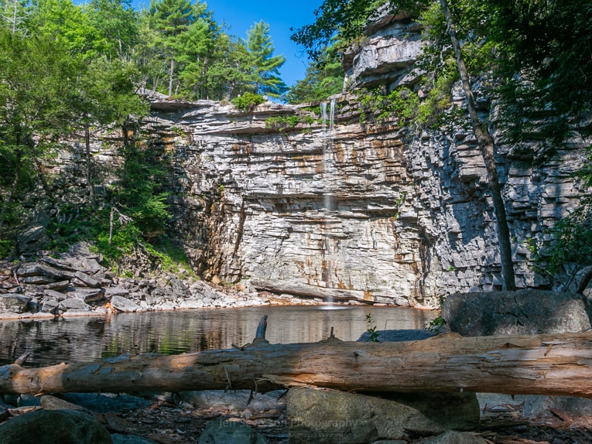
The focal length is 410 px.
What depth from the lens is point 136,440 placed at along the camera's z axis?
11.3ft

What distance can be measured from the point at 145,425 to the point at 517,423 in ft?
12.1

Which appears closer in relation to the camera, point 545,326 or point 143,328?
point 545,326

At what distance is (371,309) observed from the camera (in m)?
24.8

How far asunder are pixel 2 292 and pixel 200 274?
44.8 ft

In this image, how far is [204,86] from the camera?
35417mm

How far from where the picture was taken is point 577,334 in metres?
3.15

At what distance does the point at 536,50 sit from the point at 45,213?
24.4m

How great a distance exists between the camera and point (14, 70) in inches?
788

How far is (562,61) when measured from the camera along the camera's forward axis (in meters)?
5.88

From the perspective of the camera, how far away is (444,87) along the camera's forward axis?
21163mm

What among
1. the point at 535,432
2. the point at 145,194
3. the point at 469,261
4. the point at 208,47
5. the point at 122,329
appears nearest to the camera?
the point at 535,432

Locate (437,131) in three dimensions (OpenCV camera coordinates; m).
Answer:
(7.65, -4.88, 22.46)

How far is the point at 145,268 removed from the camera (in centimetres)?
2485

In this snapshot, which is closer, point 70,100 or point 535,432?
point 535,432

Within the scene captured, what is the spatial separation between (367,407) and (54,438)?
8.05 feet

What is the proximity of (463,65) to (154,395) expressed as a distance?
8.10 metres

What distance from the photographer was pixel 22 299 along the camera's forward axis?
16063 millimetres

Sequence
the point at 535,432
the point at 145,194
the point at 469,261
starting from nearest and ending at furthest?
the point at 535,432
the point at 469,261
the point at 145,194

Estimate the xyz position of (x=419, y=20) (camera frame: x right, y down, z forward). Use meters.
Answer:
(5.00, -8.21, 16.89)

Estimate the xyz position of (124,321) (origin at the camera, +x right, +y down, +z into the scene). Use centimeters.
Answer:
(-659, 381, 1570)

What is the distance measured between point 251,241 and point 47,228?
43.1 feet

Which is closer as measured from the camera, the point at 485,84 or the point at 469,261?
the point at 485,84
